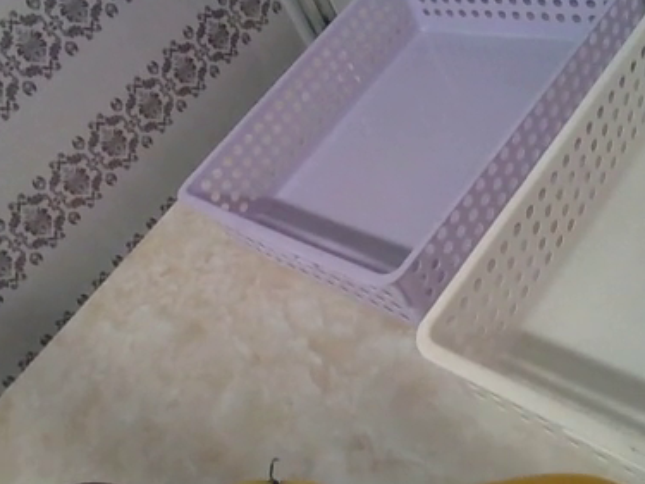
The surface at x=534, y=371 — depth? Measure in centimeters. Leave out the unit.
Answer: 42.8
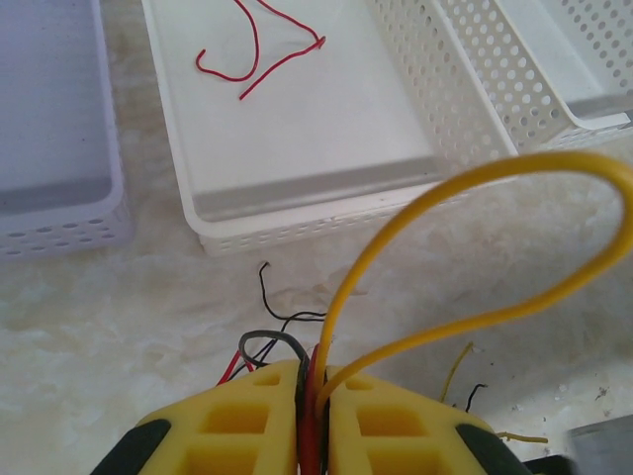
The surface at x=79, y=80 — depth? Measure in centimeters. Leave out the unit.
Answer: 33.8
